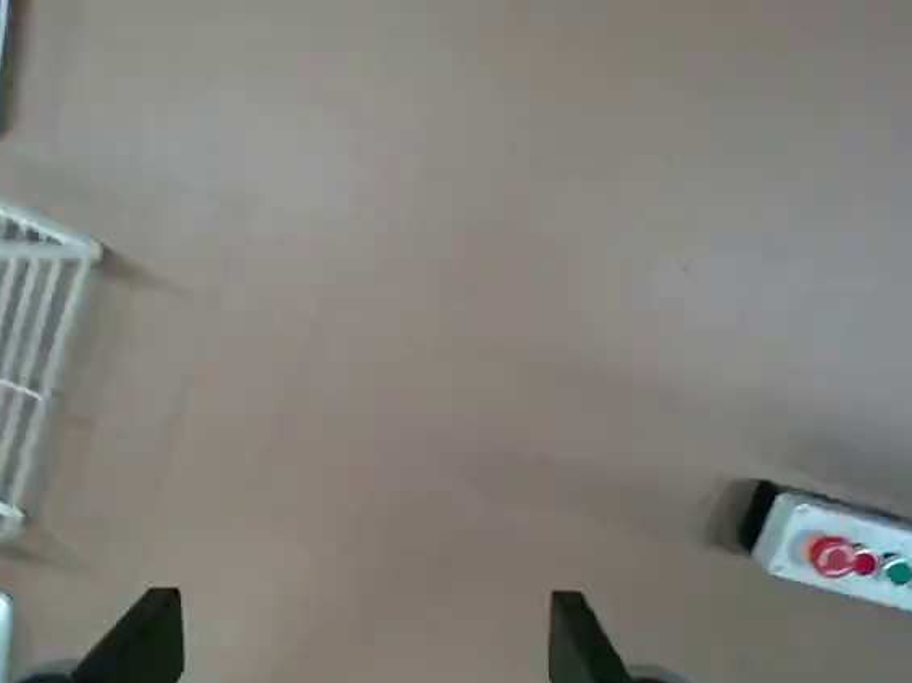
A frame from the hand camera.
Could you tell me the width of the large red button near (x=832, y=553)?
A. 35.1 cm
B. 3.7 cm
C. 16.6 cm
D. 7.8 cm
B.
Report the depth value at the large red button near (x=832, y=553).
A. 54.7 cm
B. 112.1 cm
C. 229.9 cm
A.
